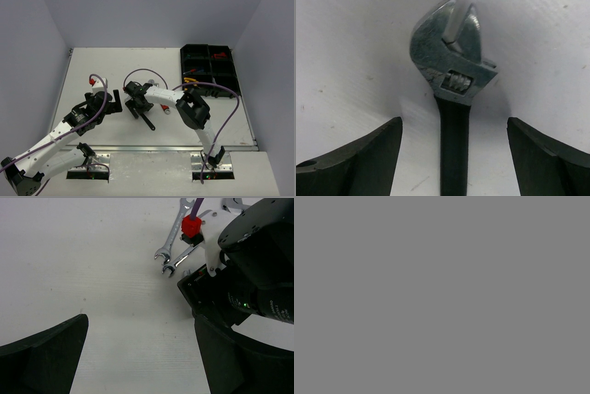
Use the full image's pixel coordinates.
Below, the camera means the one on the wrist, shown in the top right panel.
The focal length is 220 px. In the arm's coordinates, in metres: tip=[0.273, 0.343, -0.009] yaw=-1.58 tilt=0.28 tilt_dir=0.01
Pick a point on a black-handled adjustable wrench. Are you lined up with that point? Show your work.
Black-handled adjustable wrench: at (452, 120)
Spot straight below the gripper: (453, 122)
Gap right in the image ~ 0.000 m
Gap up in the image ~ 0.003 m
Image right, in the arm's axes = (cos(yaw), sin(yaw)) = (cos(-1.58), sin(-1.58)) = (-0.009, -1.000)
Image up, in the arm's axes = (-sin(yaw), cos(yaw)) = (1.000, -0.009)
Move = gap right * image right + gap up * image up = 0.000 * (-0.009, -1.000) + 0.003 * (1.000, -0.009) = (0.003, 0.000) m
New position = tip + move = (0.273, 0.343) + (0.003, 0.000) = (0.276, 0.343) m
Length of the move = sqrt(0.003**2 + 0.000**2) = 0.003 m
Lined up (within 0.02 m)? 0.003 < 0.02, so yes
